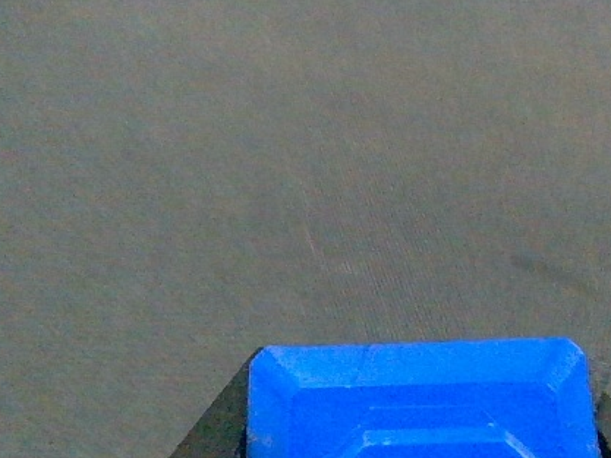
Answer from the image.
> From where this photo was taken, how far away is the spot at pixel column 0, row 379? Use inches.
Approximately 9 inches
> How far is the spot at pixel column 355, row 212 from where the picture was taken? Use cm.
Approximately 24 centimeters
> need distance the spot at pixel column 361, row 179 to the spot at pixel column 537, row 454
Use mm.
Approximately 193 millimeters
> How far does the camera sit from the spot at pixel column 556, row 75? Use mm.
Approximately 281 millimeters
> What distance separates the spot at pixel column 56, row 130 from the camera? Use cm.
Approximately 29 centimeters
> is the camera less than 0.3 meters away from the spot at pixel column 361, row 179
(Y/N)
Y
